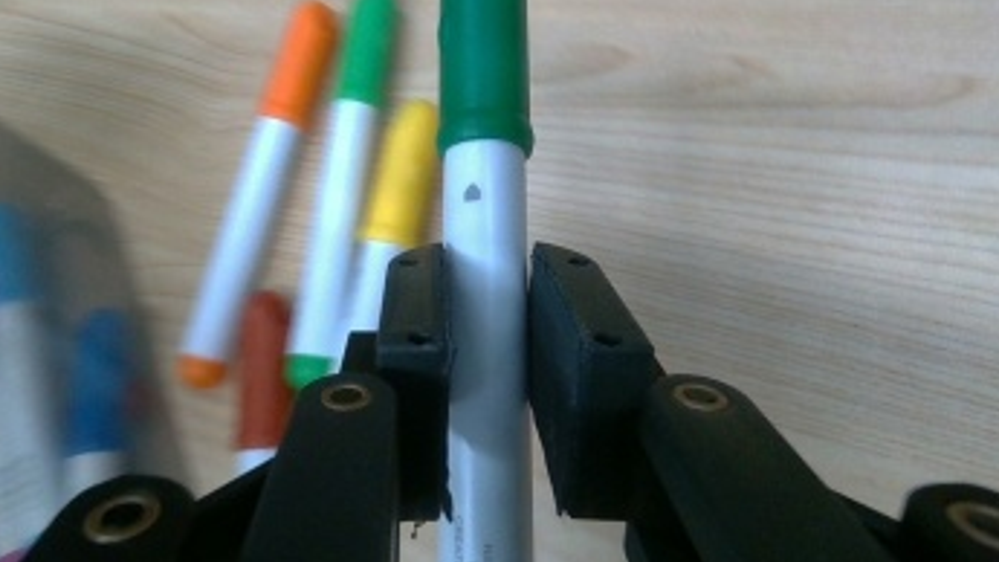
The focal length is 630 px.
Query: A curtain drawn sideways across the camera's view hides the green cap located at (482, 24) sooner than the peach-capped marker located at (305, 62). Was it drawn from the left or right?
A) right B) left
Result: A) right
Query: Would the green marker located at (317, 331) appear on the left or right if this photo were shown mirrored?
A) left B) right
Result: B) right
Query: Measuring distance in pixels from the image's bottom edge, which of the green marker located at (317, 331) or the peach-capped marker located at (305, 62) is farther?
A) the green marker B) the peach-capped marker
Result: B) the peach-capped marker
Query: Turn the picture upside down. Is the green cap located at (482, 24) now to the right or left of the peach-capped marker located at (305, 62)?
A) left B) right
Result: A) left
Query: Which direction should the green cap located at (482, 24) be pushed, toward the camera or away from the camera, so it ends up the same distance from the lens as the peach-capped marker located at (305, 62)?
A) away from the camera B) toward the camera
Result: A) away from the camera
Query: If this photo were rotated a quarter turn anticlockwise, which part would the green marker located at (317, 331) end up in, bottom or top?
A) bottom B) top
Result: A) bottom
